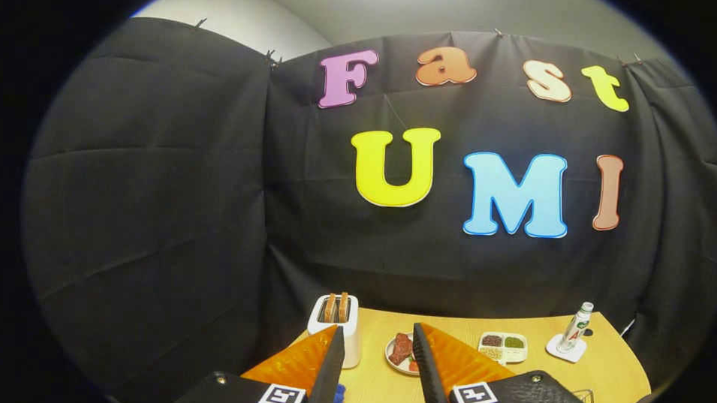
From the camera, how far is the bench near (375, 400) in inches? Reply in plain English.
14.4 inches or so.
From the camera, how far is the spot at pixel (440, 109) in inches? Reply in plain English.
29.5 inches or so.
From the camera, how far is the spot at pixel (229, 143) in inches? Reply in plain English.
30.4 inches or so.
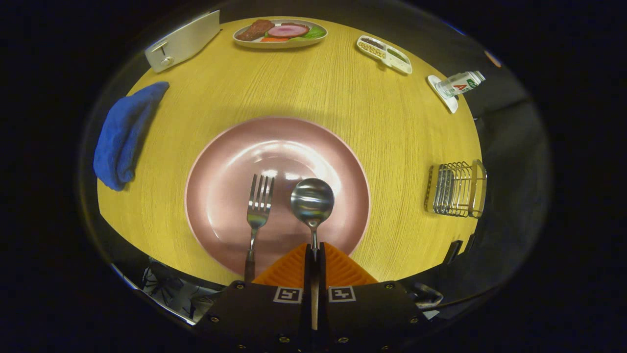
From the camera, how far is the pink plate near (220, 162) in inches? Reply in plain English.
5.9 inches or so.
From the camera, how far is the metal spoon near (312, 199) in inches? Reply in plain English.
5.7 inches or so.
From the camera, how far is the spot at pixel (385, 272) in inches? Reply in plain English.
8.1 inches or so.
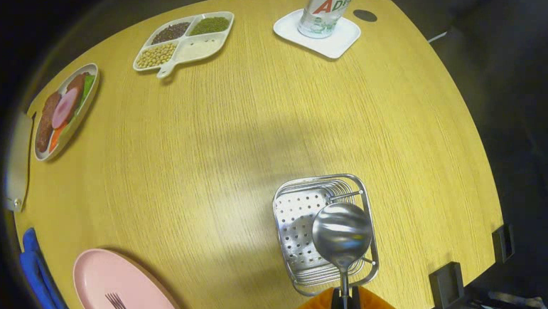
From the camera, how far is the spot at pixel (309, 95) in inches? Reply in plain English.
12.7 inches or so.
From the camera, how far is the white square coaster near (332, 45) in inches? Reply in plain English.
14.1 inches or so.
From the camera, how far is the yellow wood-grain tabletop near (287, 105) in inches? Reply in plain English.
12.3 inches or so.
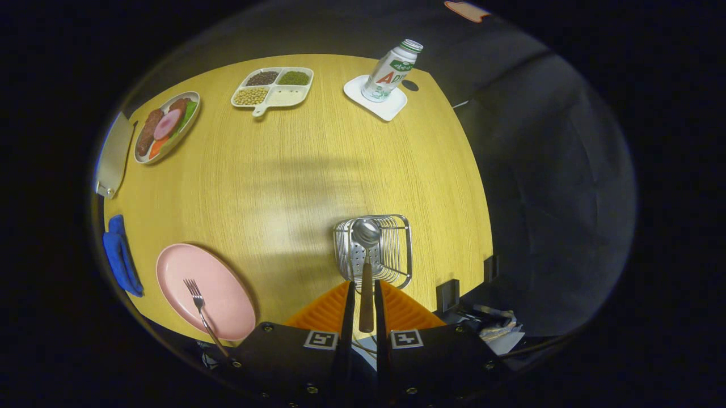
From the camera, how far is the spot at pixel (328, 328) in inches? Reply in plain English.
2.9 inches or so.
From the camera, how far is the coaster near (391, 107) in inches? Reply in plain English.
14.6 inches or so.
From the camera, how far is the spot at pixel (286, 180) in inches? Reply in plain English.
10.5 inches or so.
